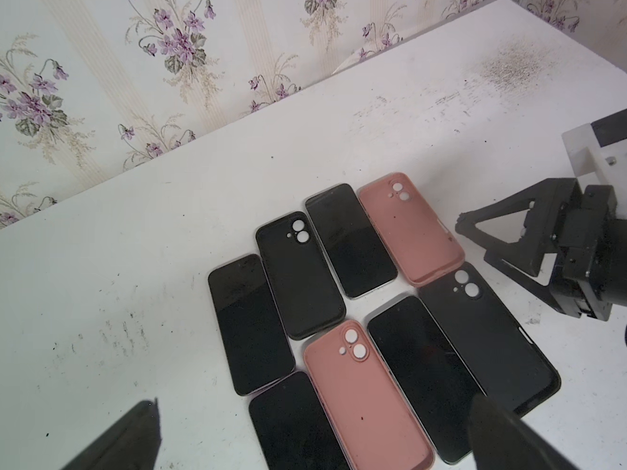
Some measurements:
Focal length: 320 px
Calculate the distance from the point at 353,414 to the black phone case located at 489,334. Measure in inches. Reply in plain English. -> The vector from the point at 353,414 to the black phone case located at 489,334 has a length of 6.6 inches.
Which would the camera see as farther away: the point at 155,113 or the point at 353,414? Reply in plain English. -> Looking at the point at 155,113 and the point at 353,414, the one further back is the point at 155,113.
Estimate the distance between the camera and the black phone case located at 489,334. Measure in inches. Reply in plain English. -> In this image, the depth of the black phone case located at 489,334 is roughly 13.7 inches.
Quick one: the point at 530,469 or the point at 343,50, which is farther out from the camera? Reply in plain English. -> Checking the point at 343,50 against the point at 530,469, the farther from the camera turns out to be the point at 343,50.
